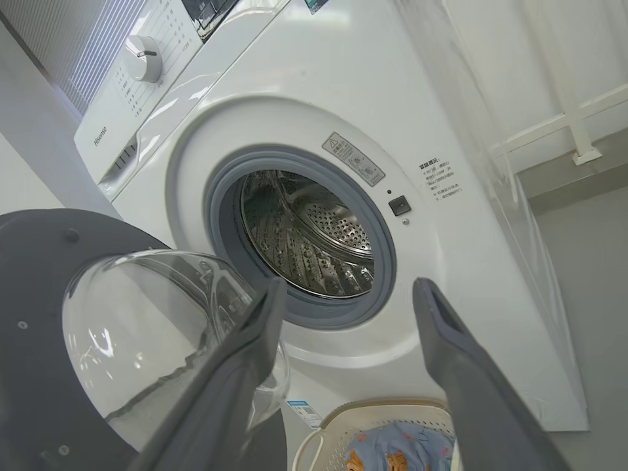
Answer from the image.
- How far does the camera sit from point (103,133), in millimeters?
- 526 millimeters
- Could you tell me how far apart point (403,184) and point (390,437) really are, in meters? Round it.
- 0.43 meters
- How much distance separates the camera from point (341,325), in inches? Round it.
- 21 inches
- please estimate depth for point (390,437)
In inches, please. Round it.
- 21 inches
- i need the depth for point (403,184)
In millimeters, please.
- 363 millimeters
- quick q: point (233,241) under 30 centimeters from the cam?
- no
